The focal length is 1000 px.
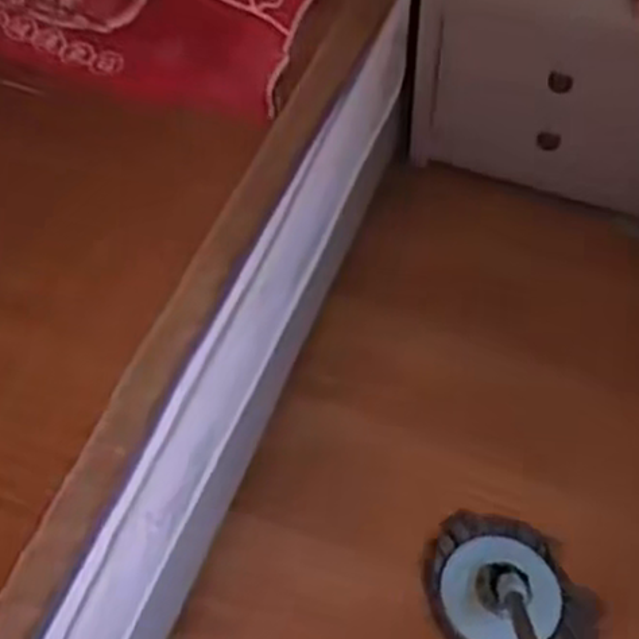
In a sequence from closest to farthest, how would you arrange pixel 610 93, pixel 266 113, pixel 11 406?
pixel 11 406 → pixel 266 113 → pixel 610 93

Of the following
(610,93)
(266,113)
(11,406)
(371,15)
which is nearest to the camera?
(11,406)

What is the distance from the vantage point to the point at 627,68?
144.3cm

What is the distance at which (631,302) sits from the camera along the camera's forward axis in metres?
1.593

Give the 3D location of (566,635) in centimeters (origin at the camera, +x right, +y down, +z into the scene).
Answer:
(31.2, 39.8, 125.8)

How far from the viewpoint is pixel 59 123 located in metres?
1.205

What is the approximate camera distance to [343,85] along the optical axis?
1228 millimetres

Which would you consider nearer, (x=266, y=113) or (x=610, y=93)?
(x=266, y=113)

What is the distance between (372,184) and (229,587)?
663mm

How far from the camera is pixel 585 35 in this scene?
56.90 inches

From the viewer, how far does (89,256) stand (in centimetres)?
108.1

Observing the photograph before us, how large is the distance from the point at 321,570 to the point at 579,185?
0.733 metres

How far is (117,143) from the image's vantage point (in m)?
1.186

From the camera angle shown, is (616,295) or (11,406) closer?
(11,406)

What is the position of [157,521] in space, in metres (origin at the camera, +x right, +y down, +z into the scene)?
(-0.160, 0.199, 1.003)

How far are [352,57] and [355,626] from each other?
0.724 m

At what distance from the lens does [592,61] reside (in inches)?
57.44

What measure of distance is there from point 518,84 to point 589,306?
37.2 cm

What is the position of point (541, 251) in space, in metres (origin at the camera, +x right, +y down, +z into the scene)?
(0.356, -0.110, 1.593)

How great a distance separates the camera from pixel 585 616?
128.5 cm

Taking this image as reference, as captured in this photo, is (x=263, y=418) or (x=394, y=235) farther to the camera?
(x=394, y=235)

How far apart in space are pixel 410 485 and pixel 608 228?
1.720ft
